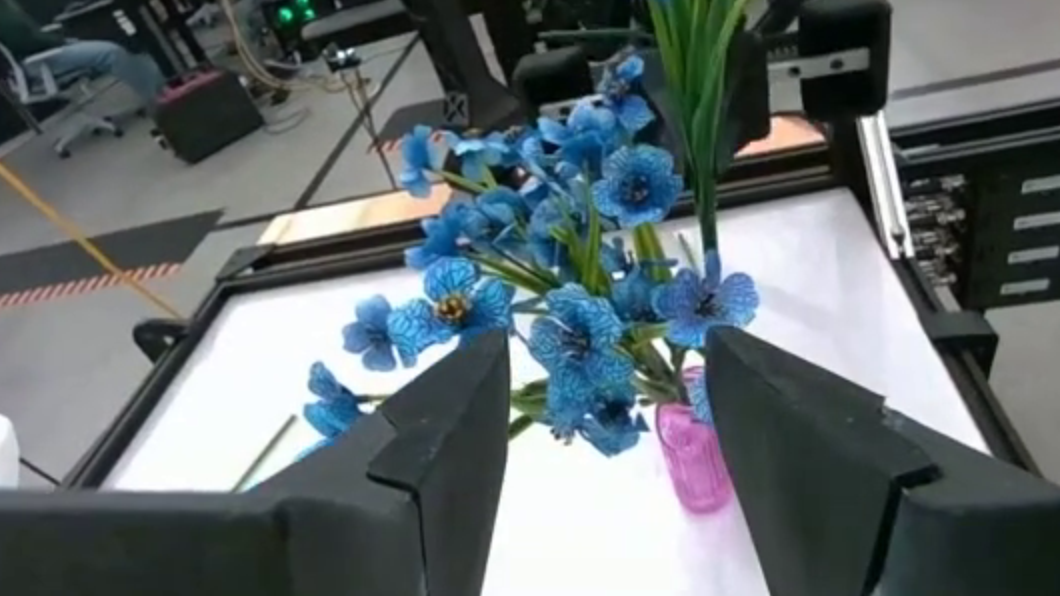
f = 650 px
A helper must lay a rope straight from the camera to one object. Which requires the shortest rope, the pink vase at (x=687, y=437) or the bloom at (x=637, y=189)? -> the bloom
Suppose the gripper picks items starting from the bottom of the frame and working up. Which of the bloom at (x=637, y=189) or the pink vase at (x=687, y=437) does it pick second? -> the bloom
